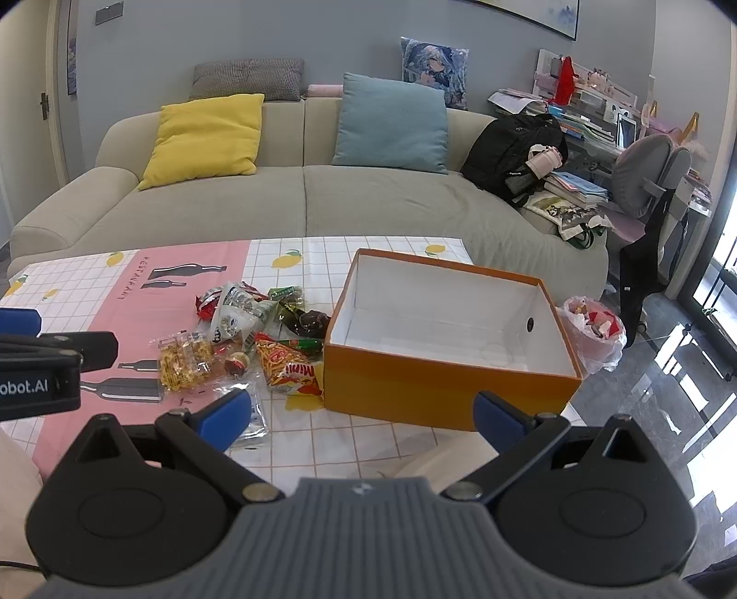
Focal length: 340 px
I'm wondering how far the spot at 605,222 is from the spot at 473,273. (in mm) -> 856
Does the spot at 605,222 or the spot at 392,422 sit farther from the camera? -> spot at 605,222
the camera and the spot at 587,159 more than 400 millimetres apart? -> yes
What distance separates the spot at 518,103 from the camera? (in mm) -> 1279
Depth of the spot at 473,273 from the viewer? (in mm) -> 508
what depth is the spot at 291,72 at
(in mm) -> 1215
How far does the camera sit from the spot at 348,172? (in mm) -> 1174
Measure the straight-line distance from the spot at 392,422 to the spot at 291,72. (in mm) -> 1466
